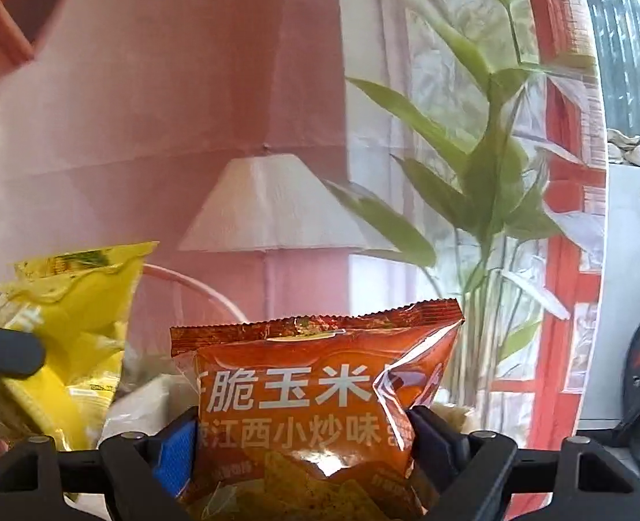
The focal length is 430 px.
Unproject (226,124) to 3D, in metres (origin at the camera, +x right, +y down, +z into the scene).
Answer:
(-0.114, -0.169, 0.509)

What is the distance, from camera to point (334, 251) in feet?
1.764

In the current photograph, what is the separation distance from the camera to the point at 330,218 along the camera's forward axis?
53.0 cm

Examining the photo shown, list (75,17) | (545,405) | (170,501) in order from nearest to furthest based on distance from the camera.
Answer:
(170,501) → (75,17) → (545,405)

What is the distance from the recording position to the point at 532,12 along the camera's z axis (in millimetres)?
479

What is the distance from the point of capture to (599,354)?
1.318 meters

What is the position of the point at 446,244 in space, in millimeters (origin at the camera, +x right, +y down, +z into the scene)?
(160, -22, 535)

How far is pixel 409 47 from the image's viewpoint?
492 millimetres

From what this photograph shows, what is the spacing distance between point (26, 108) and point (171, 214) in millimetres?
295

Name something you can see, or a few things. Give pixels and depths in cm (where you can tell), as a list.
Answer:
- floor lamp (275, 206): 52.7 cm
- yellow snack bag (62, 339)
- tall leafy plant (483, 166): 51.6 cm

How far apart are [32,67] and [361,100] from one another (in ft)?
1.577

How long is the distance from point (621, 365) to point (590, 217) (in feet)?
3.732

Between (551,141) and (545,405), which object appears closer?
(551,141)

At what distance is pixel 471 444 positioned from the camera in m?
0.089

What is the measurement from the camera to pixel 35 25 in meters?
0.476

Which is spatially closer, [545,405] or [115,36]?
[115,36]

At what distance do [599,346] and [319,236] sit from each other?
132.8cm

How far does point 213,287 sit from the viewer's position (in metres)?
0.546
